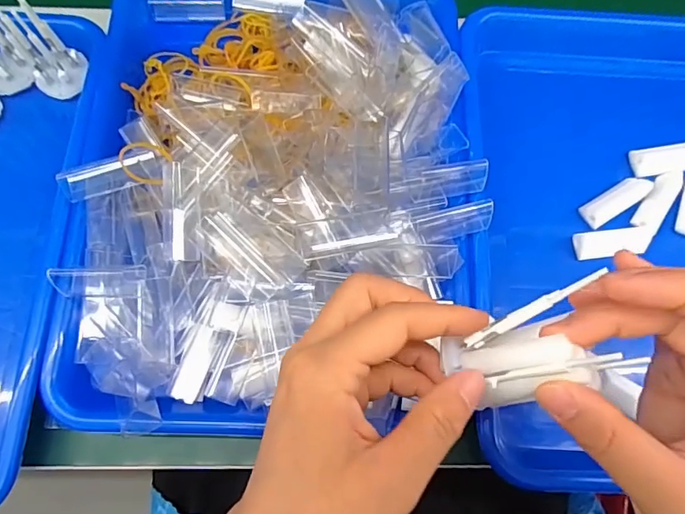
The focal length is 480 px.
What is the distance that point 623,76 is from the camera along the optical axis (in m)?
0.40

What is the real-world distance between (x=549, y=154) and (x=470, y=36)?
107 mm

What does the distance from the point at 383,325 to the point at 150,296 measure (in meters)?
0.16

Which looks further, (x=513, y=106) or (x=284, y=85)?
(x=513, y=106)

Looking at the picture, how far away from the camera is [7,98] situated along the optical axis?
0.34 metres

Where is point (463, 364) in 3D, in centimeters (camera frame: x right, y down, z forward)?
(5.2, 4.7, 20.4)

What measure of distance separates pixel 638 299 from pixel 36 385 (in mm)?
293

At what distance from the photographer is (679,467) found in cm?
16.3

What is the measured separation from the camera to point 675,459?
0.541ft

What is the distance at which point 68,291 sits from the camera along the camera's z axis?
10.89 inches

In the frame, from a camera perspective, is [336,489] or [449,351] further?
[449,351]

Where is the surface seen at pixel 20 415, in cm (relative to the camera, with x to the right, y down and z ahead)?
(-17.7, 8.7, 25.0)

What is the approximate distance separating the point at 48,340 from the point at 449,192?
260 millimetres

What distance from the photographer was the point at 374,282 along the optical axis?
21.1 centimetres

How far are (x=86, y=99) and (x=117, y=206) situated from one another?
3.52 inches

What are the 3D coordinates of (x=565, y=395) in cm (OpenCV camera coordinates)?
(8.4, 5.3, 17.9)

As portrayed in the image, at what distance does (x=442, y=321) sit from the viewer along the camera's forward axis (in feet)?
0.63

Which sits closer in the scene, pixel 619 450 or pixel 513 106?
pixel 619 450

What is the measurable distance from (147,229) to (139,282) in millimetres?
34

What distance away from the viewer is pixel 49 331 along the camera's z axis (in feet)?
0.88

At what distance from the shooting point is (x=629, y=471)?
16.8 centimetres

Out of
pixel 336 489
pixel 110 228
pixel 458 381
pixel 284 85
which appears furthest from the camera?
pixel 284 85

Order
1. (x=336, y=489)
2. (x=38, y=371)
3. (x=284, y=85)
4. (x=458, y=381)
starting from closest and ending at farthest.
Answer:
1. (x=336, y=489)
2. (x=458, y=381)
3. (x=38, y=371)
4. (x=284, y=85)
